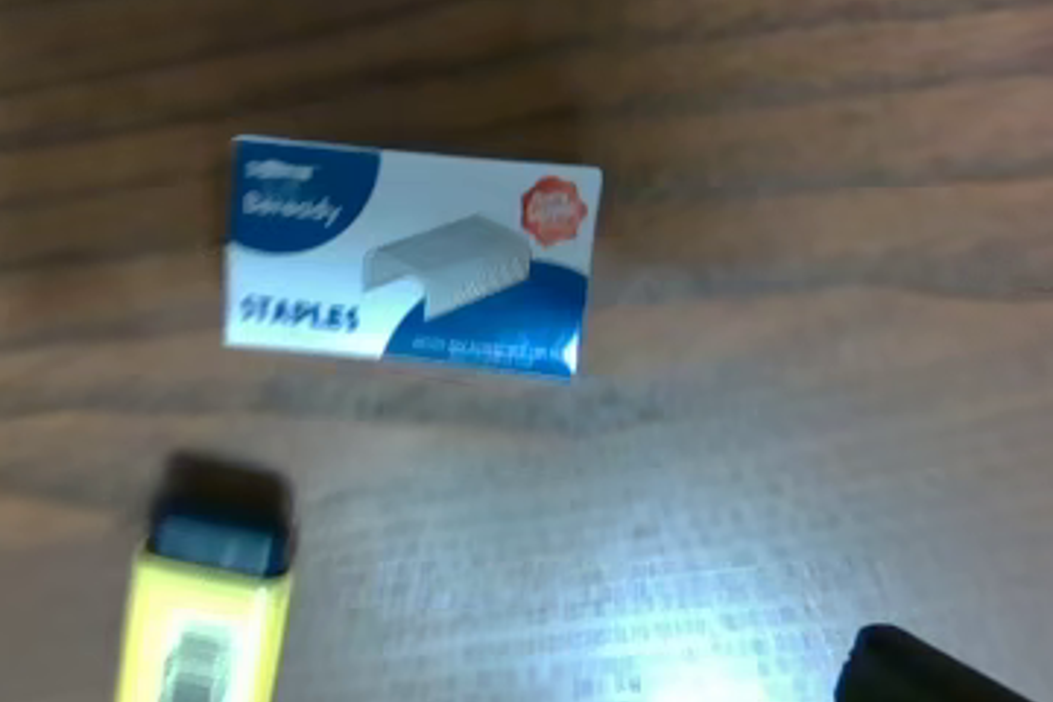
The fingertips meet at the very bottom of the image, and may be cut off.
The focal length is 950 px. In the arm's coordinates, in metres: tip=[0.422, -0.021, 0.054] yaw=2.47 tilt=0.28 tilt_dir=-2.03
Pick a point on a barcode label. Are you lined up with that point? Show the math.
Barcode label: at (197, 665)
Where the gripper would land: (408, 477)
Offset right in the picture ≈ -0.033 m
Offset up in the picture ≈ -0.028 m
Picture right, in the arm's axes = (cos(yaw), sin(yaw)) = (cos(2.47), sin(2.47)) = (-0.783, 0.622)
Picture up, in the arm's axes = (-sin(yaw), cos(yaw)) = (-0.622, -0.783)
Move = offset right × picture right + offset up × picture up = -0.033 × (-0.783, 0.622) + (-0.028) × (-0.622, -0.783) = (0.043, 0.001) m
New position = tip + move = (0.422, -0.021) + (0.043, 0.001) = (0.465, -0.020) m
Distance to move = √(0.043² + 0.001²) = 0.043 m
Lined up (within 0.02 m)? 0.043 ≥ 0.02, so no
